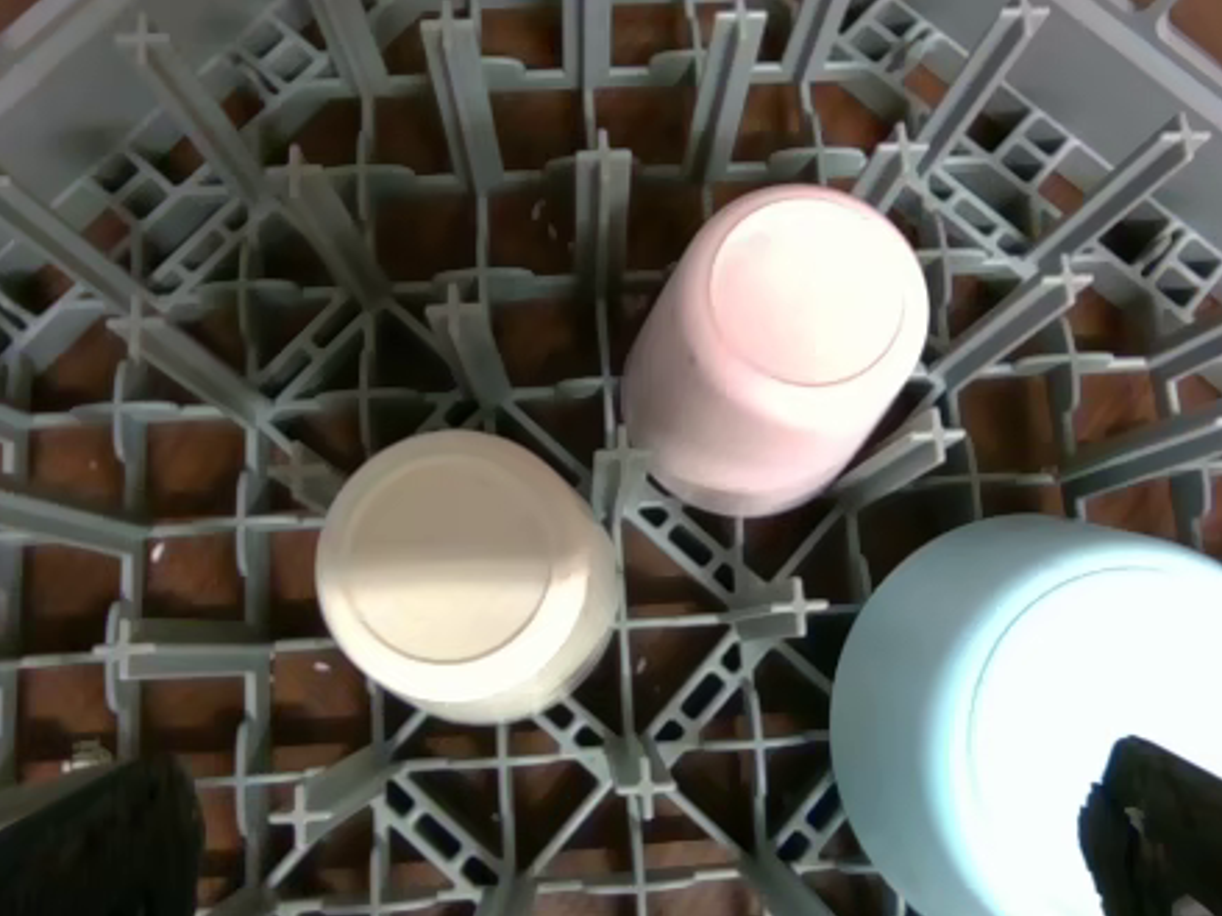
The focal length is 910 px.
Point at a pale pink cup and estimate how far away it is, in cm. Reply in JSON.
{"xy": [783, 335], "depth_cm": 20.2}
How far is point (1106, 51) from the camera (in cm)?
27.9
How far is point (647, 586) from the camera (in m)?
0.29
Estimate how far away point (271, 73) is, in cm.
30.7
